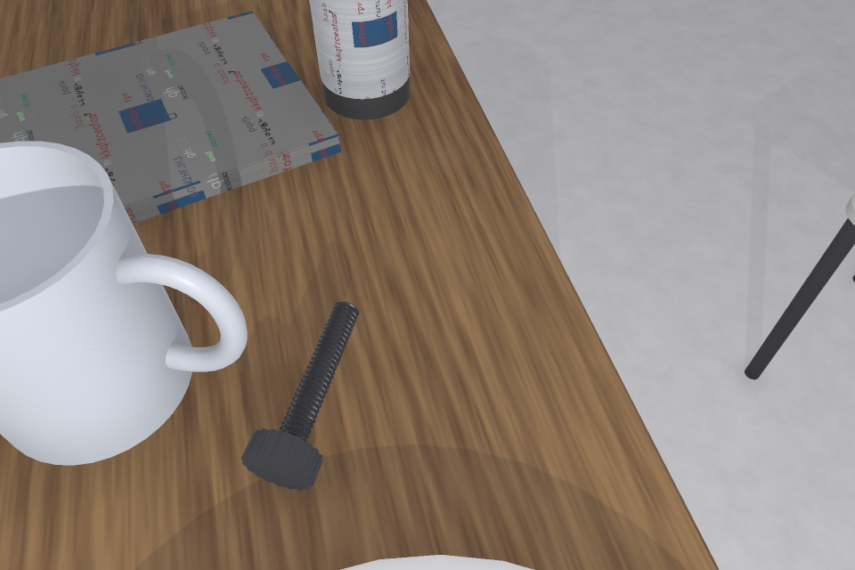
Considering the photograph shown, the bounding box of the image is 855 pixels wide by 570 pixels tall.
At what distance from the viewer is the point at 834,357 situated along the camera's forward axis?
136.8cm

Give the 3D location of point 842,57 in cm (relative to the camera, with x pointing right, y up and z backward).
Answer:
(121.0, 66.4, -200.4)

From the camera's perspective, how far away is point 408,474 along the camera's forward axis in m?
0.273

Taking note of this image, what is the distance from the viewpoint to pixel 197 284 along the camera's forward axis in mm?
234

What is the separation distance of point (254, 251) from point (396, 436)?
126mm

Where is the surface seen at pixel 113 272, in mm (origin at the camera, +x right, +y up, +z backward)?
(-105, 4, -231)

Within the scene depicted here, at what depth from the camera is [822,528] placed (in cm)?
115.8

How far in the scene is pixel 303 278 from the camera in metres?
0.336

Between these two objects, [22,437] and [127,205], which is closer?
[22,437]

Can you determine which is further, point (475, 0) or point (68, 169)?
point (475, 0)

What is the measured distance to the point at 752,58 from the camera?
200.5 cm

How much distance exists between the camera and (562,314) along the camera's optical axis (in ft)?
1.053

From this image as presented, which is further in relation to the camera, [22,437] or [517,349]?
[517,349]

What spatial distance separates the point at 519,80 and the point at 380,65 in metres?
1.652

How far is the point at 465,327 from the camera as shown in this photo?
317 mm

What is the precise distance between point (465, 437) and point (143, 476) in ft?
0.425

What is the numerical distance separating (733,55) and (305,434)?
6.943ft
